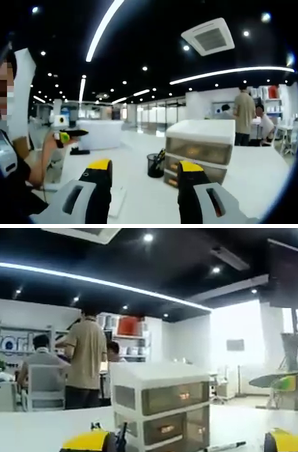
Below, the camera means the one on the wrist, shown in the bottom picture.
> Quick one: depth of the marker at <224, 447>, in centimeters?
Roughly 48.9 centimeters.
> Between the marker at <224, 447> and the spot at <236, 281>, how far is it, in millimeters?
Looks like 4566 millimeters.
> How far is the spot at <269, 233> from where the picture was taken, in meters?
I'd estimate 2.451 meters.
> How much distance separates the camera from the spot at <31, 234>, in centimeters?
Around 240.4 centimeters.
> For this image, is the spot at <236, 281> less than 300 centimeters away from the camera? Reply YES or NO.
NO
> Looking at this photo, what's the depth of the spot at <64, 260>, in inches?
Roughly 132.4 inches.
